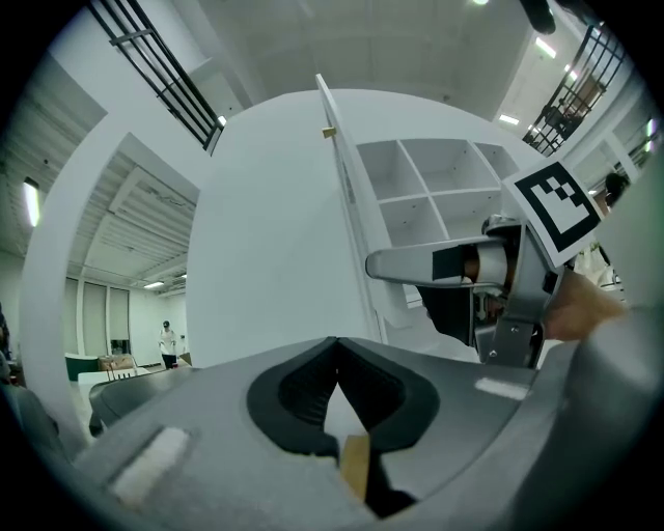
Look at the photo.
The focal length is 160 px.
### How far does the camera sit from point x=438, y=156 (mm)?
618 millimeters

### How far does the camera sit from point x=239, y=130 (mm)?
1195 millimeters

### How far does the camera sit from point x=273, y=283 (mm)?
732 millimeters

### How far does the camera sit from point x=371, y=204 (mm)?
159 millimeters

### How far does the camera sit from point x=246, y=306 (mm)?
728 millimeters

